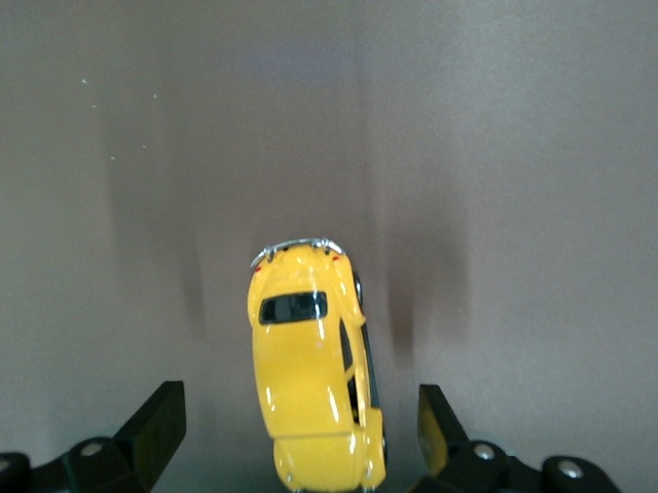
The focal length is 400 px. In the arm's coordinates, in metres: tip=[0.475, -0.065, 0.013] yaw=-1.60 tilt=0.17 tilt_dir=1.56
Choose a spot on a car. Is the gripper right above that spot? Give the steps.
Car: pixel (308, 380)
Where the gripper would land: (305, 392)
Error right in the image ≈ 0.006 m
Error up in the image ≈ 0.014 m
Image right, in the arm's axes = (cos(yaw), sin(yaw)) = (cos(-1.60), sin(-1.60)) = (-0.029, -1.000)
Image up, in the arm's axes = (-sin(yaw), cos(yaw)) = (1.000, -0.029)
Move = error right × image right + error up × image up = 0.006 × (-0.029, -1.000) + 0.014 × (1.000, -0.029) = (0.014, -0.006) m
Target = tip + move = (0.475, -0.065) + (0.014, -0.006) = (0.489, -0.071) m
Length of the move = √(0.014² + (-0.006)²) = 0.015 m
Lined up (within 0.02 m)? 0.015 < 0.02, so yes
